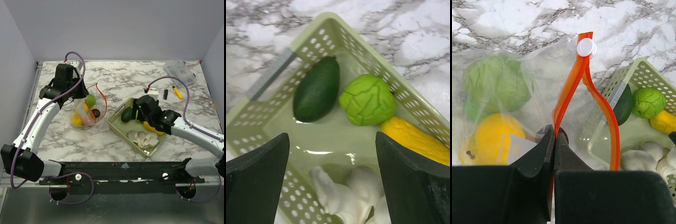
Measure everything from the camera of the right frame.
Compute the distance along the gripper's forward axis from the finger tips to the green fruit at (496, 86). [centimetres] 15.3 centimetres
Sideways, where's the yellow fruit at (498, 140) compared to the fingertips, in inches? left by 3.1 inches
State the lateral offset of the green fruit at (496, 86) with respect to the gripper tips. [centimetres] left by 10.6 centimetres
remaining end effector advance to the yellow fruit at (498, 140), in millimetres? 48 millimetres
